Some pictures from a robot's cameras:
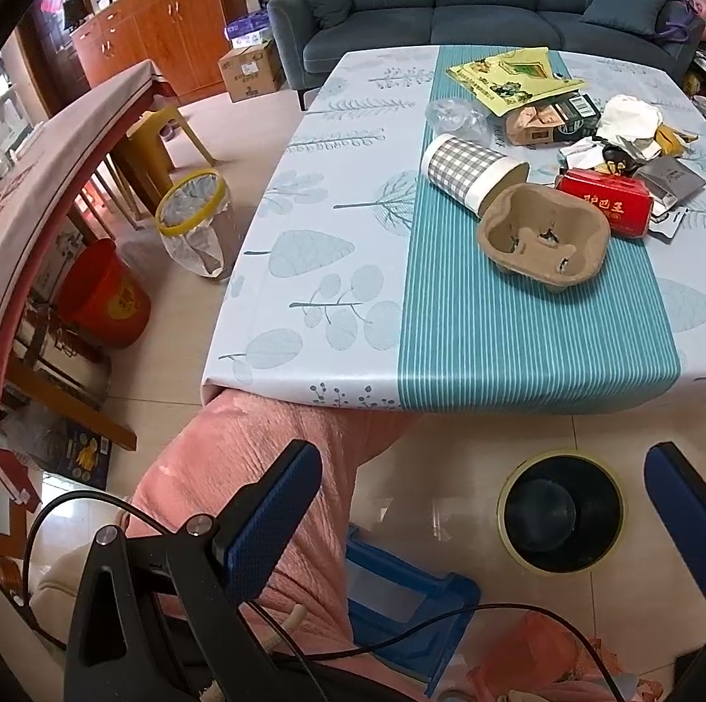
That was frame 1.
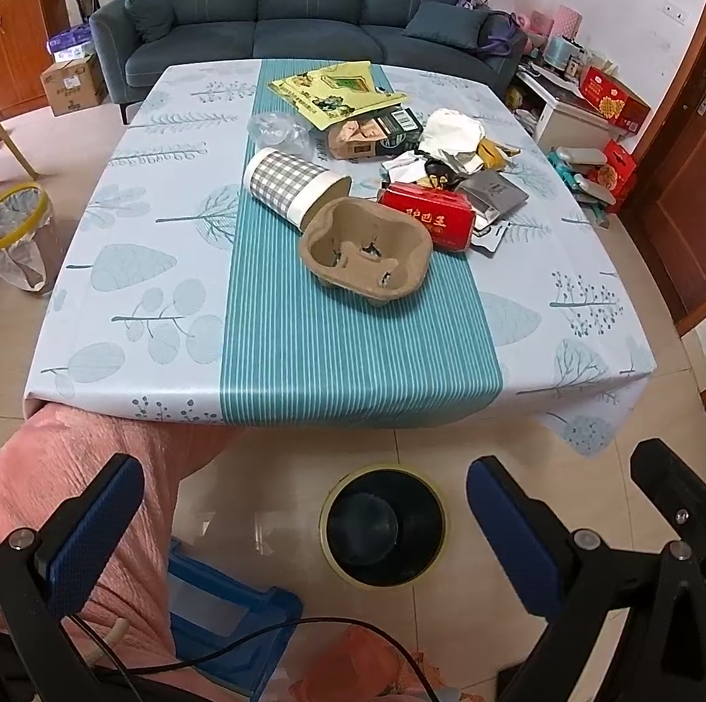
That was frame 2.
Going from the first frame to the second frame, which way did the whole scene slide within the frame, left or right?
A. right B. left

B.

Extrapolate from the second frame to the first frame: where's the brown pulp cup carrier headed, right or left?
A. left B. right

B.

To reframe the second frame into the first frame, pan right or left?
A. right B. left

B.

